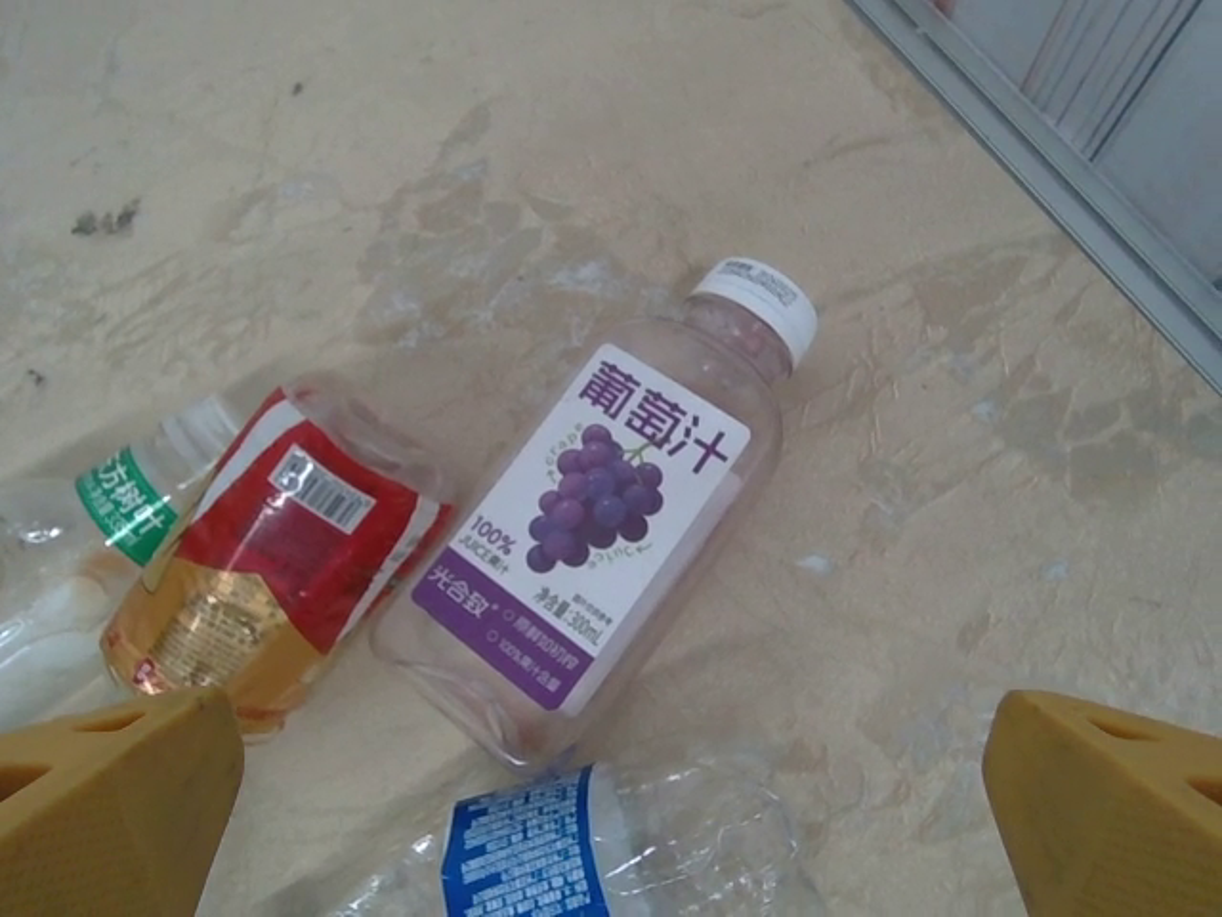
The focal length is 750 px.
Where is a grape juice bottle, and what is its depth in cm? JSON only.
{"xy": [548, 597], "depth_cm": 20.1}
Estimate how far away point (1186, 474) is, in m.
0.23
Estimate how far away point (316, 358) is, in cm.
28.4
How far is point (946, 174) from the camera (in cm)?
27.5
